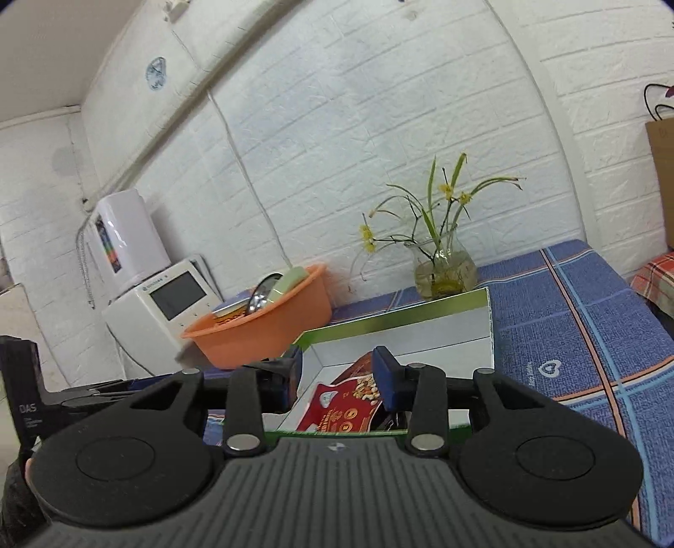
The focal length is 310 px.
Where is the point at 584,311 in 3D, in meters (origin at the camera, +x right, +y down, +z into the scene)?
(0.304, 0.043, 0.301)

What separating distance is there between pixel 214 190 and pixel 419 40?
636 mm

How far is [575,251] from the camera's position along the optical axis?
44.0 centimetres

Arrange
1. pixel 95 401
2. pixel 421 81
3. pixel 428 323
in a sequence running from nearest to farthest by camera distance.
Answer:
pixel 95 401
pixel 428 323
pixel 421 81

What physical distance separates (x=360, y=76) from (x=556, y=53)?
1.310 feet

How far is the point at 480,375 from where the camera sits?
0.085m

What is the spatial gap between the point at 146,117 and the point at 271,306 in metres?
0.822

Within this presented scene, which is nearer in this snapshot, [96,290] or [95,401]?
[95,401]

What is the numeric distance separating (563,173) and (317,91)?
0.522 meters

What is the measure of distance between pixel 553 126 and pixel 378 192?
1.258ft

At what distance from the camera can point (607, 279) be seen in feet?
1.047

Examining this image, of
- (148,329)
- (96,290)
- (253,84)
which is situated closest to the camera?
(253,84)

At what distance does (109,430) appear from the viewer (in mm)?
49

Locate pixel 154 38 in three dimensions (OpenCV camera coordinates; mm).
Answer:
(-602, -775, 662)

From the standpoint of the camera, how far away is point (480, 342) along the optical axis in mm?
363

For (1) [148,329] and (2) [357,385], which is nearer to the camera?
(2) [357,385]

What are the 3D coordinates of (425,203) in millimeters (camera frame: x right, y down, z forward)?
(171, -144, 595)

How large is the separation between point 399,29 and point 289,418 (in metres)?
0.701

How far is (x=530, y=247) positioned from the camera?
1.758ft

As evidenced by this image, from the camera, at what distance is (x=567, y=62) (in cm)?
35.7

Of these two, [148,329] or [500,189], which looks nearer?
[500,189]

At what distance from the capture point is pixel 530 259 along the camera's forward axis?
0.511m

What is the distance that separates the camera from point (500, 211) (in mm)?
538
